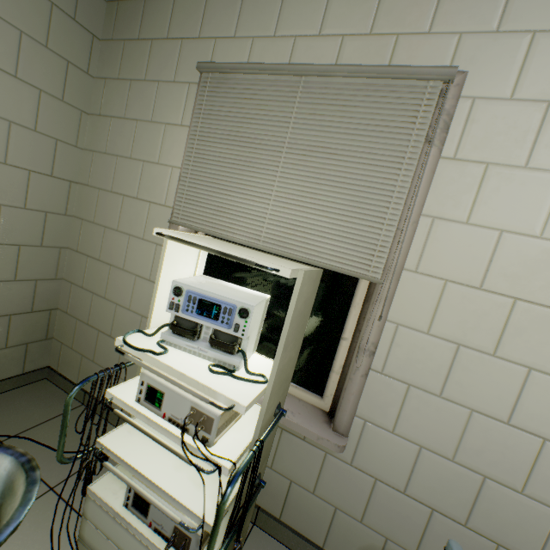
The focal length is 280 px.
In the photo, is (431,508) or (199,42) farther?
(199,42)

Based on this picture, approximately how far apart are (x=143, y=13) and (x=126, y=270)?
1.68 metres

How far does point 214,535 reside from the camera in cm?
73

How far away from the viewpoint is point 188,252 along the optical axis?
1.23 m

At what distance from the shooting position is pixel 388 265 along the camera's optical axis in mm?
1255

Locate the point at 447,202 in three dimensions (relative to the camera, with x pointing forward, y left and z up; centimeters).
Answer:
(118, -74, 31)

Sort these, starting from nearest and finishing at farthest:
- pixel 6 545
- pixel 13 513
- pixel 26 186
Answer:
pixel 13 513 → pixel 6 545 → pixel 26 186

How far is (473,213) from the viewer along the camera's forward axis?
3.76 feet

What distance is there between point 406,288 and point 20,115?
7.93 ft

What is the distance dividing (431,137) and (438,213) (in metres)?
0.33

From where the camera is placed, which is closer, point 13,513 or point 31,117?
point 13,513

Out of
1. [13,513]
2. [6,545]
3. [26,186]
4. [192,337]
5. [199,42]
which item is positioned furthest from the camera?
[26,186]

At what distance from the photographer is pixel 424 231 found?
1.22 m

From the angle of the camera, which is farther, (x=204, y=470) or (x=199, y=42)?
(x=199, y=42)

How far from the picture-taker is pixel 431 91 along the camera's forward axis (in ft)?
3.79

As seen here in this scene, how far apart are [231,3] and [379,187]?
1.37 m

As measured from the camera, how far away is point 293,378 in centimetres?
160

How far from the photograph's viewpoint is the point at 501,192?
1110 mm

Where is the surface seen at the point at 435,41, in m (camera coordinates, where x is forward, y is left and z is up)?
(1.18, -0.69, 1.00)

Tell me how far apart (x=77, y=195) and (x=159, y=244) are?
0.89 m

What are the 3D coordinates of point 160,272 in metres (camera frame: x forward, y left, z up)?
(1.11, 0.46, 0.01)

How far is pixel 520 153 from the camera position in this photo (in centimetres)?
108

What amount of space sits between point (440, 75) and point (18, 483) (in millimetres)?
1978
